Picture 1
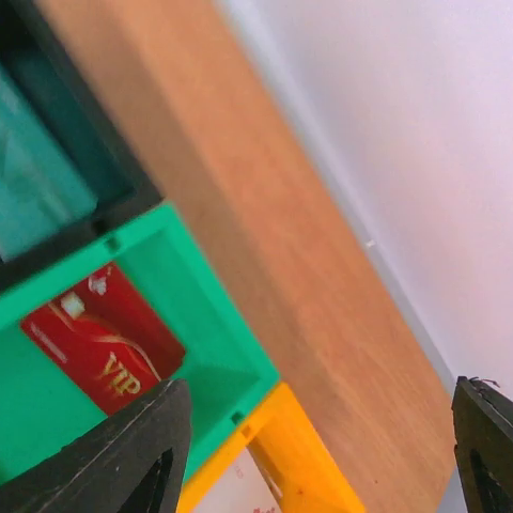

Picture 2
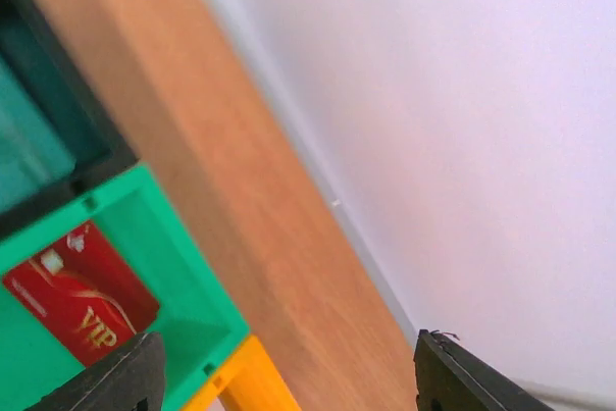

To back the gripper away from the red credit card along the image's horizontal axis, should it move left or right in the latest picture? Right.
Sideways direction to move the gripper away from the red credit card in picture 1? Right.
